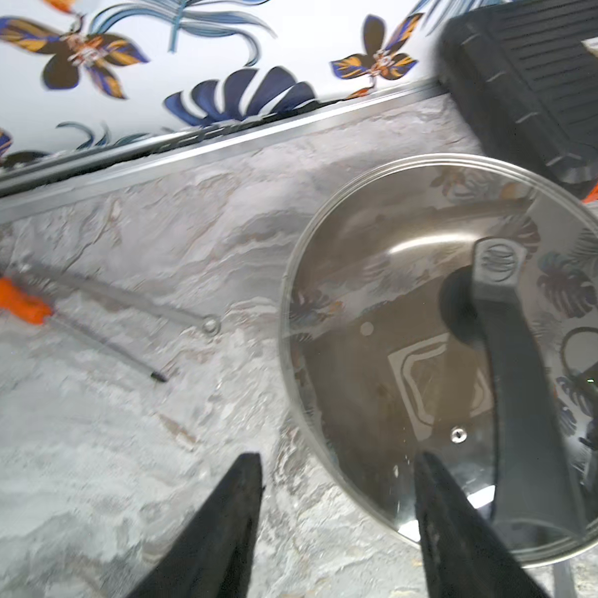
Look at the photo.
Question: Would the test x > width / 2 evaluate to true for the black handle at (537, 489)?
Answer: yes

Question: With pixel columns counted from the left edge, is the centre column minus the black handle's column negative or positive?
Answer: negative

